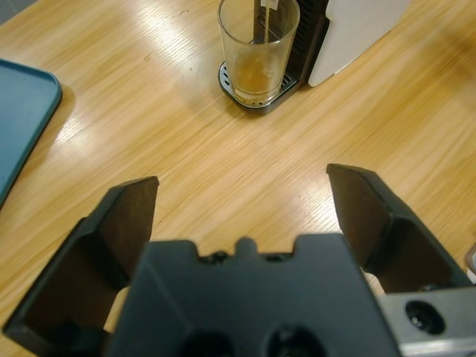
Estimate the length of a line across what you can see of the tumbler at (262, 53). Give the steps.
Real size ≈ 6.3 cm
Opposite edges: (224, 53), (289, 53)
Apparent size = 289 - 224 = 65 px
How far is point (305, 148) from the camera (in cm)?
28.0
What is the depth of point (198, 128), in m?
0.287
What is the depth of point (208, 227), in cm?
26.0
